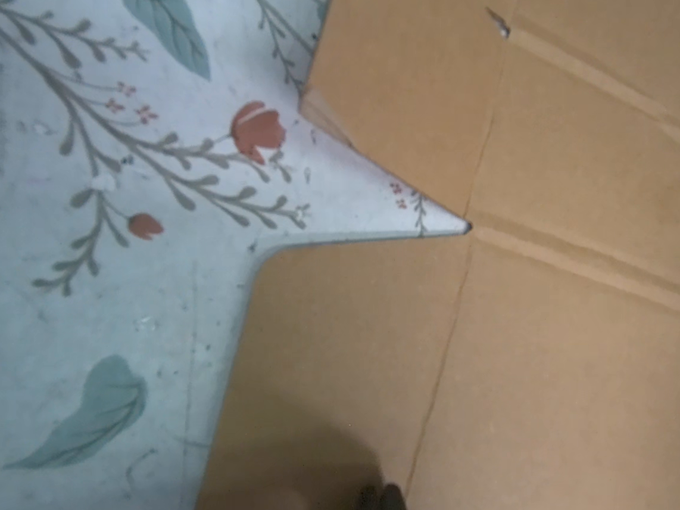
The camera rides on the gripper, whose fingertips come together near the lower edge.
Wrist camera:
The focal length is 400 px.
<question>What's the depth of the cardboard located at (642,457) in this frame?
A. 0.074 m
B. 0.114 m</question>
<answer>B</answer>
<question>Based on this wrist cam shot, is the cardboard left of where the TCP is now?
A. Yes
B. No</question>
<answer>B</answer>
